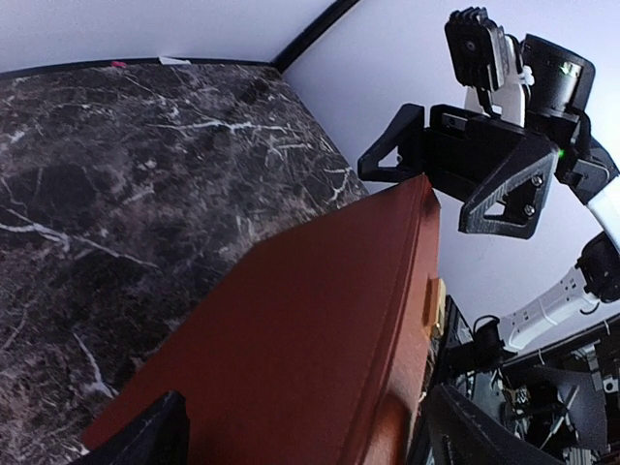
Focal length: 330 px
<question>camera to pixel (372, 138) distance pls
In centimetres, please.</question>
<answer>Around 74.7 cm</answer>
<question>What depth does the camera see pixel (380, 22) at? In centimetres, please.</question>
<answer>Around 63.2 cm</answer>
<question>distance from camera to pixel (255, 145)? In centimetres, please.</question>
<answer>Around 50.5 cm</answer>
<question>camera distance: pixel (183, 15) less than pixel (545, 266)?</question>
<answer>Yes</answer>
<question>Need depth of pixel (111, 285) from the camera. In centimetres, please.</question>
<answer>Around 25.9 cm</answer>
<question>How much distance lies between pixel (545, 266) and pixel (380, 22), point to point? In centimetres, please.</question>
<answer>Around 68.4 cm</answer>
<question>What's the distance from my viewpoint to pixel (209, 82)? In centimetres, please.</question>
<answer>Around 50.0 cm</answer>
